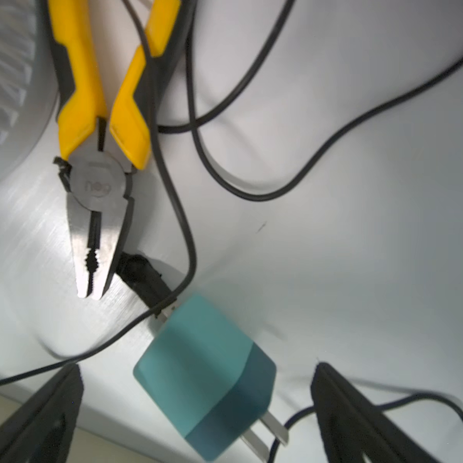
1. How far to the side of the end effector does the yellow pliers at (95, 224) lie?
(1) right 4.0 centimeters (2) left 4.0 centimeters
(2)
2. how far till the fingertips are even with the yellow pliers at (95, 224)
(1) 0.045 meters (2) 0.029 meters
(2)
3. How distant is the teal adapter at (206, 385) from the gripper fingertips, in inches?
0.2 inches
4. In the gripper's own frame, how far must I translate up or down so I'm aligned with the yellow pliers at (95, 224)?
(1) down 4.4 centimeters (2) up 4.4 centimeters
(2)
